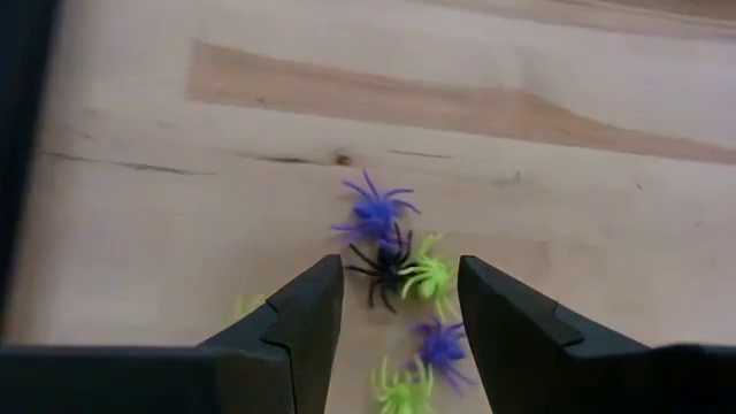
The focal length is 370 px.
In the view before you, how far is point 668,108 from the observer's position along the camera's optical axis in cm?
17.6

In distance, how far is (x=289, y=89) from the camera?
0.498 feet

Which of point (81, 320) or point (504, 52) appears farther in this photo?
point (504, 52)

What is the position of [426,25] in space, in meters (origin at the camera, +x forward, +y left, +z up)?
(0.163, -0.024, 0.081)

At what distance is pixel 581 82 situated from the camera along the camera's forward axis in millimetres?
171

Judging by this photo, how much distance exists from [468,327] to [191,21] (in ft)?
0.50

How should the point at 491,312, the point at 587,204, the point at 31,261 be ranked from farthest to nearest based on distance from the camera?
1. the point at 587,204
2. the point at 31,261
3. the point at 491,312

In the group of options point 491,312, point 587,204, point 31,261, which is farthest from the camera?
point 587,204

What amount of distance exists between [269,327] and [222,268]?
0.09 meters

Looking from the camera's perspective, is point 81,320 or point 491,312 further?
point 81,320

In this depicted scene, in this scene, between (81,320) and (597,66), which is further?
(597,66)

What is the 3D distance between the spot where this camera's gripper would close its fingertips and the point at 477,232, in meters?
0.06

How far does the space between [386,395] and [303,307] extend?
94 mm

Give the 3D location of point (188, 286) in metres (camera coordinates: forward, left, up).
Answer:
(0.139, 0.069, -0.029)

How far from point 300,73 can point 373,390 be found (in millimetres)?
131

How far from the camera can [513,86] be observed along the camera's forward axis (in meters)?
0.17

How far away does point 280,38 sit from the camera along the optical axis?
6.03 inches

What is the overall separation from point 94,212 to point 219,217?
4.5cm

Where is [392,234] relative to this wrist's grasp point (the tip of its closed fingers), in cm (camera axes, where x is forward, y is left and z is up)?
(4.2, 0.1, 0.9)

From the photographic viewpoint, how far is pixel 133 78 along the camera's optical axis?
0.14m

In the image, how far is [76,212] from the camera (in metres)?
0.14

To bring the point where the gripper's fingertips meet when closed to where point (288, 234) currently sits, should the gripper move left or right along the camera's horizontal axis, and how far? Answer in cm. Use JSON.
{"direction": "left", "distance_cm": 4.2}

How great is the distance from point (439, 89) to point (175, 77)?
0.354 feet

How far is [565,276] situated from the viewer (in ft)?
0.53

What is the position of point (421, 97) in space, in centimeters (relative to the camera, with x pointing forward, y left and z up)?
(15.9, -2.2, 4.8)

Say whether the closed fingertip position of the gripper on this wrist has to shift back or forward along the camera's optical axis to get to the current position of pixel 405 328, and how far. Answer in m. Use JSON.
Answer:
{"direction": "forward", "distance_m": 0.040}

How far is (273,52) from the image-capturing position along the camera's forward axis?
0.15 metres
